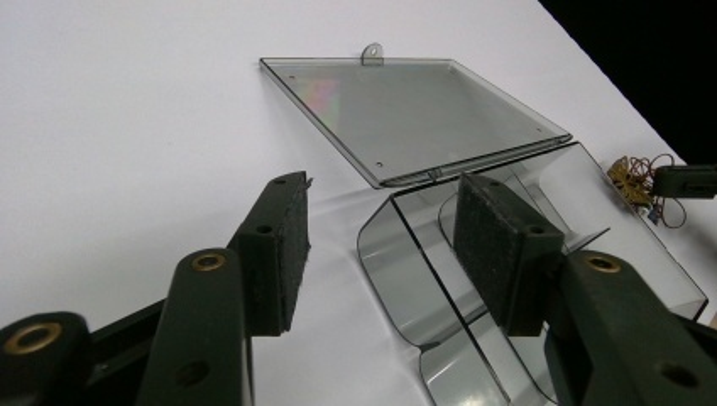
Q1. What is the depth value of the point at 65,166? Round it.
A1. 15 centimeters

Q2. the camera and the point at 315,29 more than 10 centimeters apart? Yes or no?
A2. yes

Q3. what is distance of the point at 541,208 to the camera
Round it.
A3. 27 centimeters

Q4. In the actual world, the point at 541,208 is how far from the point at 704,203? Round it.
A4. 30 centimeters

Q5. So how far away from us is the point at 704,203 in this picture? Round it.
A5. 42 centimeters

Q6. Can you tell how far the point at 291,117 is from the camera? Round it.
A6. 21 centimeters

